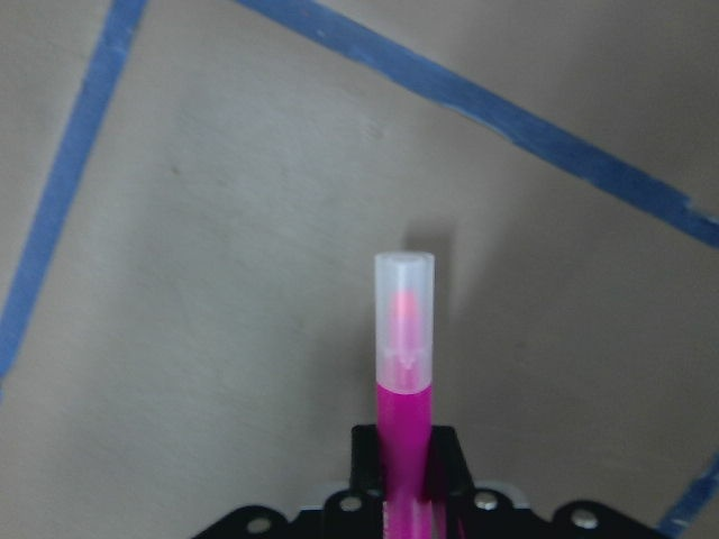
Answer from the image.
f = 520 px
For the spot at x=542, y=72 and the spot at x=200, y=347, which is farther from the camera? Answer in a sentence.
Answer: It would be the spot at x=200, y=347.
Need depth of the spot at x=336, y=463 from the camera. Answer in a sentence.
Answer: I'd say 19.1 cm.
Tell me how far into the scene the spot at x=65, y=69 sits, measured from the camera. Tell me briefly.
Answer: 16.2 cm, roughly.
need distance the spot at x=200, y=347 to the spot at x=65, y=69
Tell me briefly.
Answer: Straight line: 9.9 cm.
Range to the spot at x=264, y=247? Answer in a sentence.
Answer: I'd say 17.2 cm.
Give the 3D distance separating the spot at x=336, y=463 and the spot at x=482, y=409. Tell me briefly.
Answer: 5.7 cm
